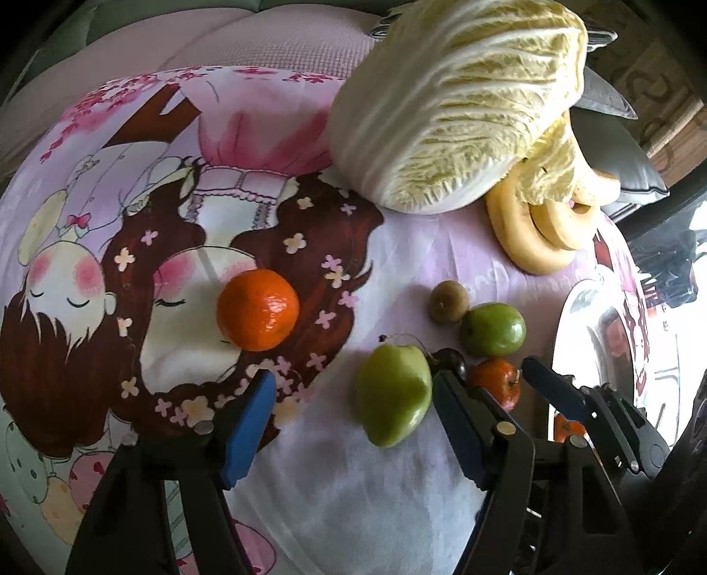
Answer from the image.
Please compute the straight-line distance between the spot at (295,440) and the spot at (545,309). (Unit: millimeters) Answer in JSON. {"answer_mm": 232}
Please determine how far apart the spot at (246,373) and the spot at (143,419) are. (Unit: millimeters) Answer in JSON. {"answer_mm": 70}
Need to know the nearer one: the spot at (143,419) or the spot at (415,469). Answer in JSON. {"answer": "spot at (143,419)"}
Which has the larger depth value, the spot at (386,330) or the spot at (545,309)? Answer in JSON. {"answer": "spot at (545,309)"}
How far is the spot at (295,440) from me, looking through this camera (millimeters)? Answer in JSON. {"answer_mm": 127}
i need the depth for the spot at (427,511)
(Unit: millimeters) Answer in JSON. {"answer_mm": 128}
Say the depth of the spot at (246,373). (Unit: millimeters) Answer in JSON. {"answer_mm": 132}
